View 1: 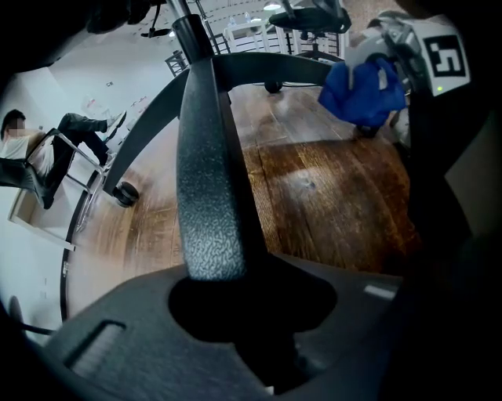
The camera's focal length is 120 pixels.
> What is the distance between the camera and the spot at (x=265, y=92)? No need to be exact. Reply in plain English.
The camera is 15 inches from the spot at (x=265, y=92).
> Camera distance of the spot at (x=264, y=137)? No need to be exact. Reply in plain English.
The camera is 9 inches from the spot at (x=264, y=137).
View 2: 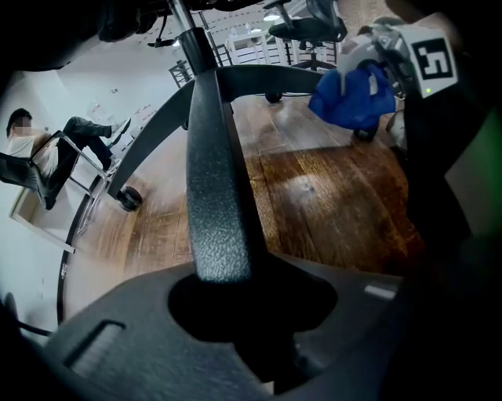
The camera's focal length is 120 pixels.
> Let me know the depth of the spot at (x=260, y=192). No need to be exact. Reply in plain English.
Roughly 7 inches.
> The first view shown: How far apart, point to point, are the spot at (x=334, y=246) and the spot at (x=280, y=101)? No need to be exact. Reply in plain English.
~16 inches
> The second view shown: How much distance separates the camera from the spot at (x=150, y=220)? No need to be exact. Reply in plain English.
The depth is 8 inches.
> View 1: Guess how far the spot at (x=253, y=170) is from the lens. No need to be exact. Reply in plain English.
Its depth is about 7 inches.
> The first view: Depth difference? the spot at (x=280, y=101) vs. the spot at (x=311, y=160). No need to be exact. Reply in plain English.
The spot at (x=280, y=101) sits 5 inches further back.
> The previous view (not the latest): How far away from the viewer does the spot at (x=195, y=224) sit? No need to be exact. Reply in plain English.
Around 3 inches.
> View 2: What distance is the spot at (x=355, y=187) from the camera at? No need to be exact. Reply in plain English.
Around 5 inches.
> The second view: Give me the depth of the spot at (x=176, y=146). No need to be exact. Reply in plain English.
Its depth is about 15 inches.
